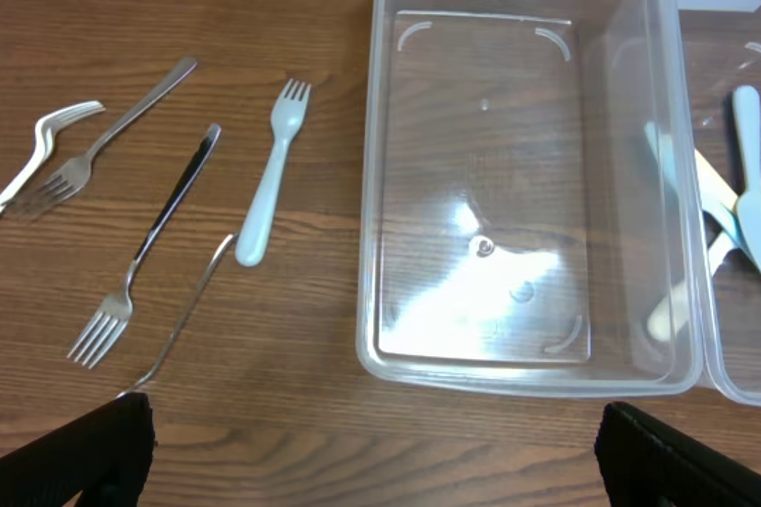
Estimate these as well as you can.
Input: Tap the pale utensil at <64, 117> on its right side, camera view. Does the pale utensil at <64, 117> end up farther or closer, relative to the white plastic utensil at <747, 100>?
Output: Farther.
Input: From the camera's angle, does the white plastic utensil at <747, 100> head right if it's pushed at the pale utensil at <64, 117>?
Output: No.
